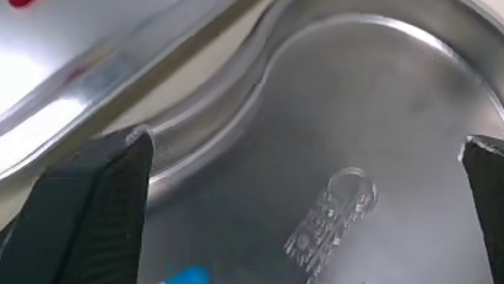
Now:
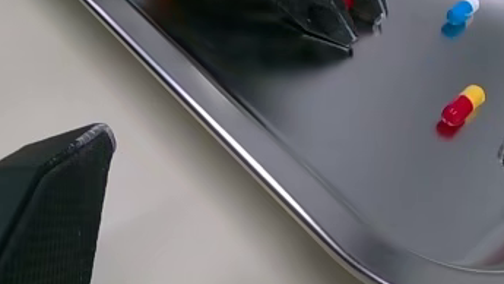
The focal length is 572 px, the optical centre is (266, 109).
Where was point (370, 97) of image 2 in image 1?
out of view
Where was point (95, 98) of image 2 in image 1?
out of view
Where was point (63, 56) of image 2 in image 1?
out of view
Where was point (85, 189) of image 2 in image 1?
on the gripper
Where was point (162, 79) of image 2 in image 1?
out of view
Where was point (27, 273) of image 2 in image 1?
on the gripper
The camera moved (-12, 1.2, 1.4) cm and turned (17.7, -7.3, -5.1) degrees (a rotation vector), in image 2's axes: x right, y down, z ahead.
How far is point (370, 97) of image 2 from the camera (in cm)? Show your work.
In image 1: out of view, so can't triangulate
Estimated depth ≈ 19.8 cm
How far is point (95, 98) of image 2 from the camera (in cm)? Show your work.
In image 1: out of view, so can't triangulate
Estimated depth ≈ 18.0 cm
